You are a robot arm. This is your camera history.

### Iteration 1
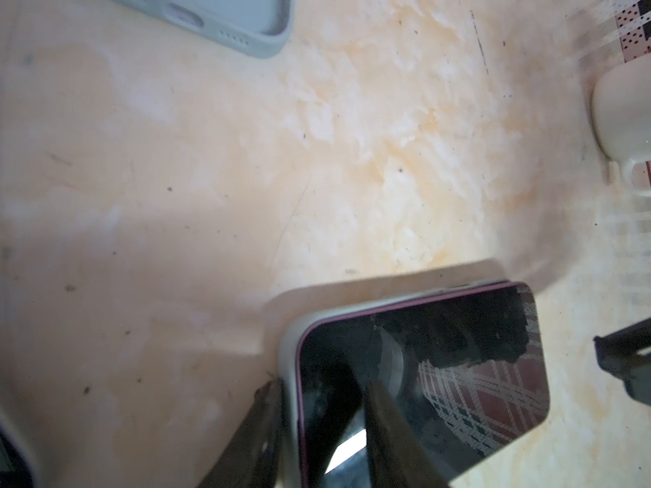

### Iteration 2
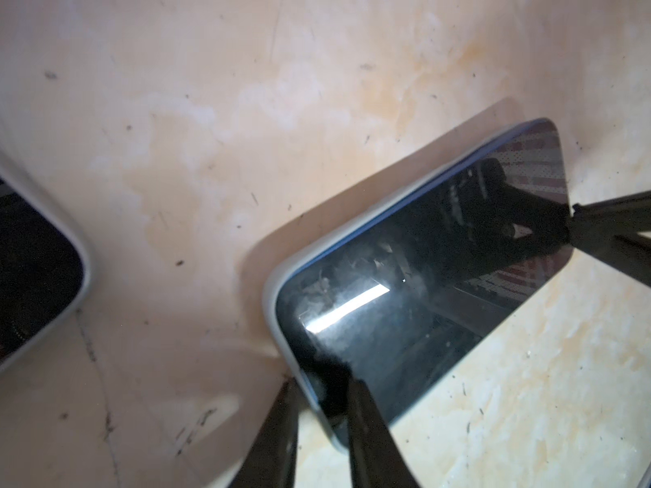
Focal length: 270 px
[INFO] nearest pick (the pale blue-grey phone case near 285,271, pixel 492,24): The pale blue-grey phone case near 285,271
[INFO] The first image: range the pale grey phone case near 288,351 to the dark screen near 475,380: 0.092 m
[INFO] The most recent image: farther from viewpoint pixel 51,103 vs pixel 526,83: Pixel 526,83
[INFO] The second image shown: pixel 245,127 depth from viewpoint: 0.086 m
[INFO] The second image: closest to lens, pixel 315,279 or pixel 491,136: Pixel 315,279
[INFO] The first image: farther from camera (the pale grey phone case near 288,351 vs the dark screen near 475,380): The dark screen
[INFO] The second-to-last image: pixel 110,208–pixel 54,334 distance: 0.034 m
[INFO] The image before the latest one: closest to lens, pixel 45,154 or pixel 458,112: Pixel 45,154
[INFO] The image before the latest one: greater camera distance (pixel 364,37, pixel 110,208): Pixel 364,37
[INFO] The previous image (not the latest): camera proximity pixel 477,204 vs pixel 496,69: Pixel 477,204
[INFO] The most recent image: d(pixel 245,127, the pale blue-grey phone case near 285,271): 0.044 m
